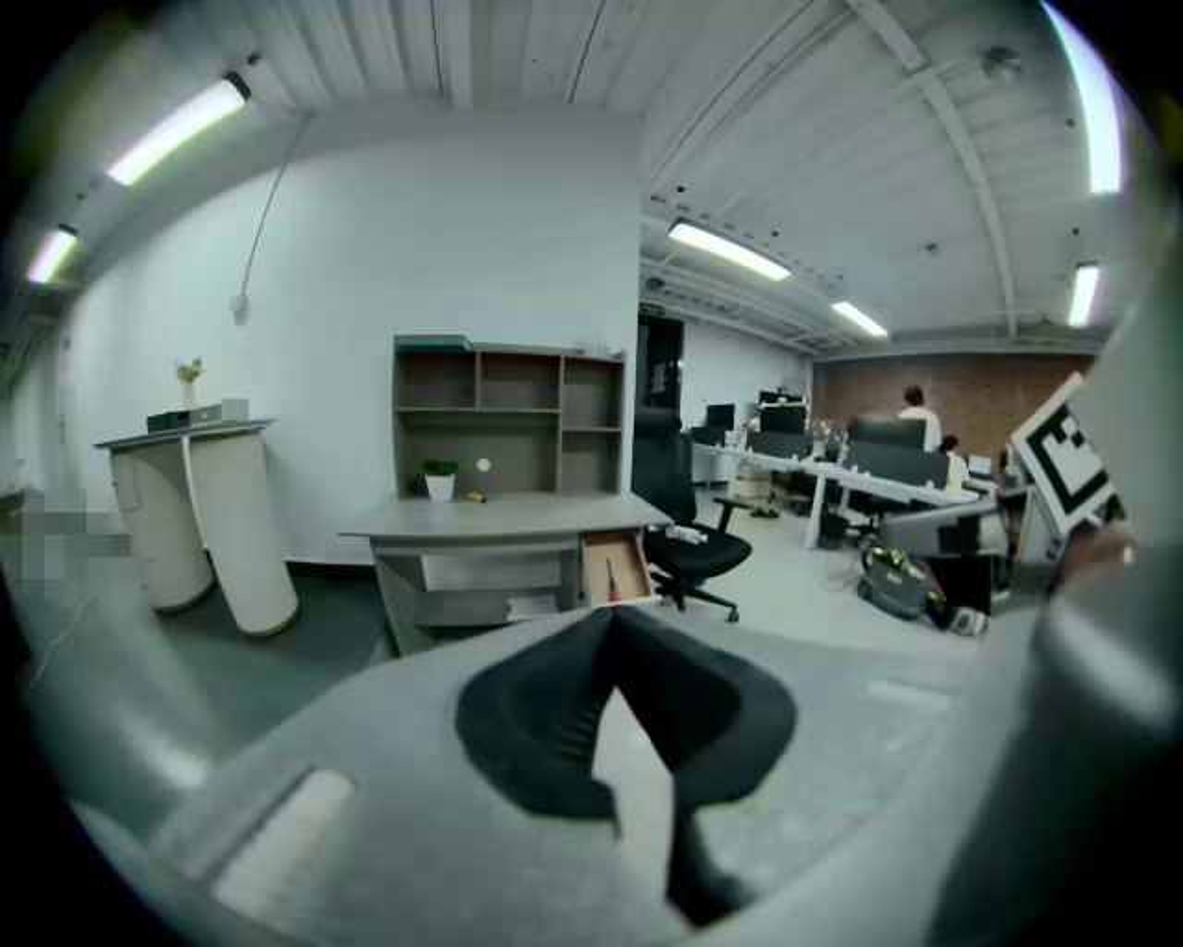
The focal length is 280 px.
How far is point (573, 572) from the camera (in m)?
0.892
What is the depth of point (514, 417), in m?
1.100
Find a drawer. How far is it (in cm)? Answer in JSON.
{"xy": [614, 557], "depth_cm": 89.9}
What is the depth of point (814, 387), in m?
4.481
